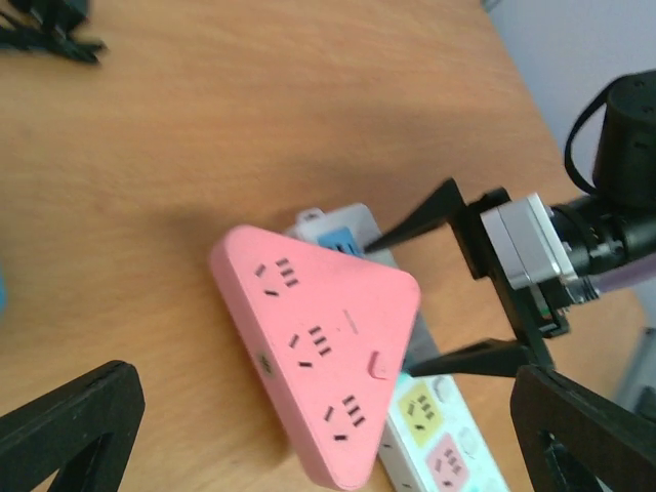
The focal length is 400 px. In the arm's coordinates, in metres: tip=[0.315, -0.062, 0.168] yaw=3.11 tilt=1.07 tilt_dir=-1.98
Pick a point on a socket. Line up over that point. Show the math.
Socket: at (324, 317)
Going straight down, the gripper lands at: (162, 423)
Offset right in the image ≈ 0.063 m
Offset up in the image ≈ 0.055 m
Image right, in the arm's axes = (cos(yaw), sin(yaw)) = (cos(3.11), sin(3.11)) = (-1.000, 0.032)
Image up, in the arm's axes = (-sin(yaw), cos(yaw)) = (-0.032, -1.000)
Move = offset right * image right + offset up * image up = 0.063 * (-1.000, 0.032) + 0.055 * (-0.032, -1.000) = (-0.065, -0.053) m
Target = tip + move = (0.315, -0.062) + (-0.065, -0.053) = (0.250, -0.115) m
Distance to move = sqrt((-0.065)^2 + (-0.053)^2) = 0.084 m
Lined up before the move (within 0.02 m)? 0.084 >= 0.02, so no
